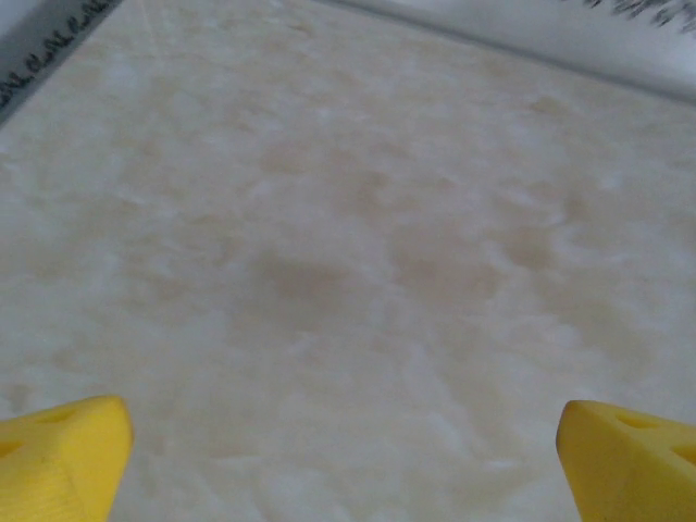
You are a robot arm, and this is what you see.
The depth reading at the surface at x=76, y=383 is 0.21 metres.
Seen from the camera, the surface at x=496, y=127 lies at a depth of 0.33 metres.
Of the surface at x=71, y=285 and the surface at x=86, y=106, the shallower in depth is the surface at x=71, y=285.
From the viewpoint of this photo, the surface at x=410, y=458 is 0.21 metres away.
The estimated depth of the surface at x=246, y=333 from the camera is 0.23 metres.
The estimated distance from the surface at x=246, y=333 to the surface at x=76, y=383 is 0.08 metres.
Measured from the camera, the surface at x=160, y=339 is 0.22 metres away.
